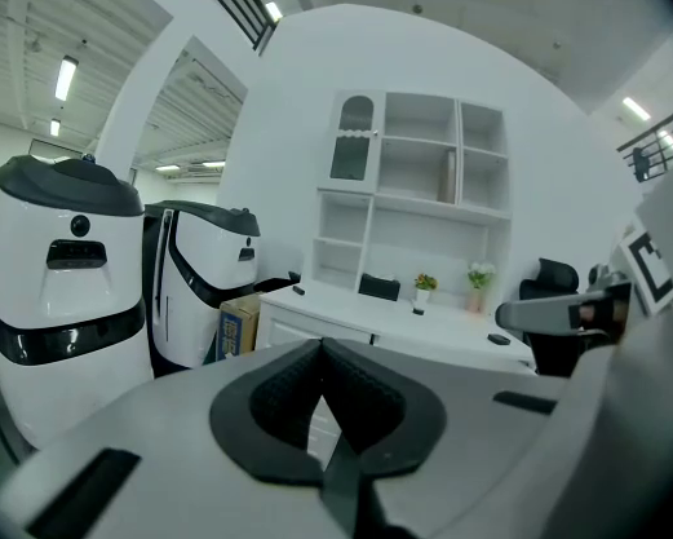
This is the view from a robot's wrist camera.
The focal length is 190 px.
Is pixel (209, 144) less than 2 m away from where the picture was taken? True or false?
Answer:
false
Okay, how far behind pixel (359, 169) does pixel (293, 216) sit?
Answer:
about 0.376 m
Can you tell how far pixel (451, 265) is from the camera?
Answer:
about 1.076 m
